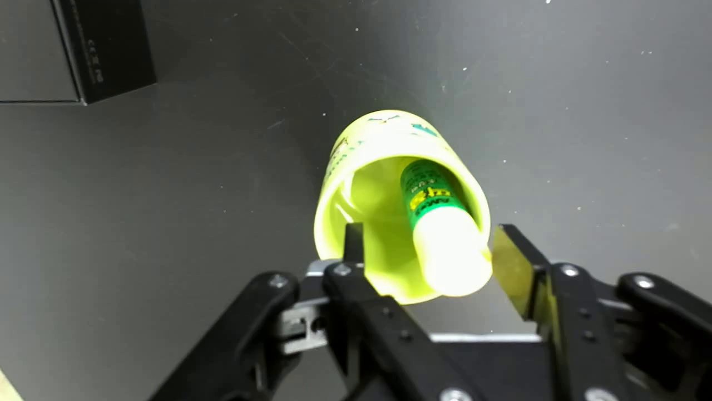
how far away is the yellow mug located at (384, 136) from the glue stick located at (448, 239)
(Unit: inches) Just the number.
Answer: 2.5
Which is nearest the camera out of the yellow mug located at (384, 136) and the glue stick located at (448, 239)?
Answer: glue stick
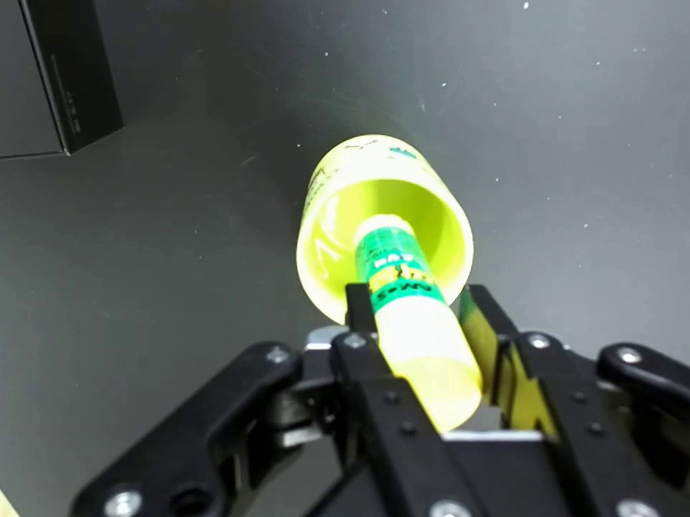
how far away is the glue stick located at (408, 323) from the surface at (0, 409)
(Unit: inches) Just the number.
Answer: 16.2
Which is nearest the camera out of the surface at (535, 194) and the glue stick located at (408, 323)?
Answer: glue stick located at (408, 323)
